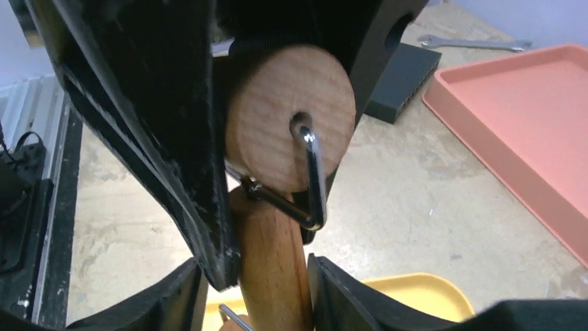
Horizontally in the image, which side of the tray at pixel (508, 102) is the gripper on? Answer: left
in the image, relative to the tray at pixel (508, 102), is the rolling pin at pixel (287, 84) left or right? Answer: left
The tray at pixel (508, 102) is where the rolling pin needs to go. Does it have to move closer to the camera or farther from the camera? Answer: farther
